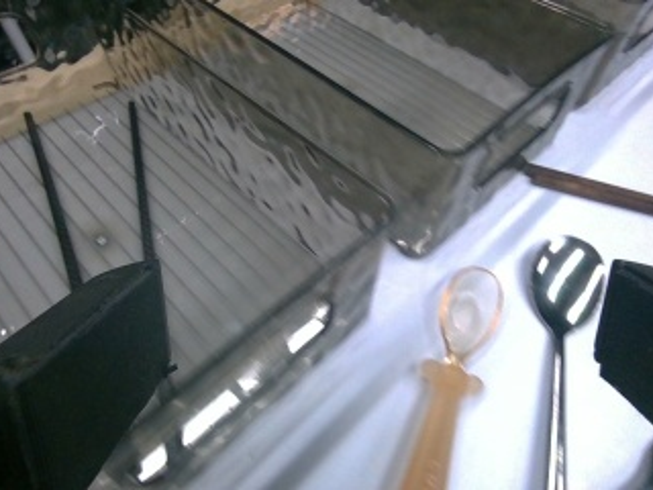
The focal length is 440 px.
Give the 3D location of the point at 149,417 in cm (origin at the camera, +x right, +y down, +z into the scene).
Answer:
(-4.2, 4.1, 10.5)

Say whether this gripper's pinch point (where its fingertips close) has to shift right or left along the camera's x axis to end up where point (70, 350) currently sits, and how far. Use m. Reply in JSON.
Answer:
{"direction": "left", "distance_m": 0.046}

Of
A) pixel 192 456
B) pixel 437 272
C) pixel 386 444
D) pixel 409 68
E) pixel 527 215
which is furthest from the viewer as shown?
pixel 409 68

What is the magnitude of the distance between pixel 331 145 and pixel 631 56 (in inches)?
10.44

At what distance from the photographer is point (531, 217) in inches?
10.10

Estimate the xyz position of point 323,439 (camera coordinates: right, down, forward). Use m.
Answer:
(-0.001, 0.081, 0.184)

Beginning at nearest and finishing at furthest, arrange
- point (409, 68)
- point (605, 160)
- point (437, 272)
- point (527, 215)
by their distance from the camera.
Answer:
point (437, 272) < point (527, 215) < point (605, 160) < point (409, 68)

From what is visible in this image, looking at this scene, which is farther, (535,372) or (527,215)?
(527,215)

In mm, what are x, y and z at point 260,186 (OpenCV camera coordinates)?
(-34, -30, 233)

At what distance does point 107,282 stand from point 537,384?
7.55 inches

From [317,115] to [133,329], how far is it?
0.172 meters

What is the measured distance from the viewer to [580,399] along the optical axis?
0.641 feet

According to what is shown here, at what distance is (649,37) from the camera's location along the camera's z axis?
32.9 cm

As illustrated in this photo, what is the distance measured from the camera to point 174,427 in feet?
0.427

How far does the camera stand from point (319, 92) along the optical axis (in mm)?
210

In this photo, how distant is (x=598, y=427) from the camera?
18.8 centimetres

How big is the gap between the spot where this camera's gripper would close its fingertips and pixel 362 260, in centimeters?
4.4

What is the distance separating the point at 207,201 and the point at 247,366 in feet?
0.452

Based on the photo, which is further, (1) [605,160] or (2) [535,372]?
(1) [605,160]

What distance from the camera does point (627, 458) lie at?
0.595ft

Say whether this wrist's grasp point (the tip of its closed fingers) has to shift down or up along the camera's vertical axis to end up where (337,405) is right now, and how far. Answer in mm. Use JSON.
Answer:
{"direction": "down", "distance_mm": 62}

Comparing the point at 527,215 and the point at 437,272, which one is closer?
the point at 437,272

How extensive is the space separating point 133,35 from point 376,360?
221 mm

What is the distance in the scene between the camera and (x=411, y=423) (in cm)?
18.8

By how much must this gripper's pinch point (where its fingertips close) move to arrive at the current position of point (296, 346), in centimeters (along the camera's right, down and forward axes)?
(-2.4, 3.0, 5.2)

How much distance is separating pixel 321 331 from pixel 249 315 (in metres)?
0.052

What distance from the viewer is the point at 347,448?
0.598ft
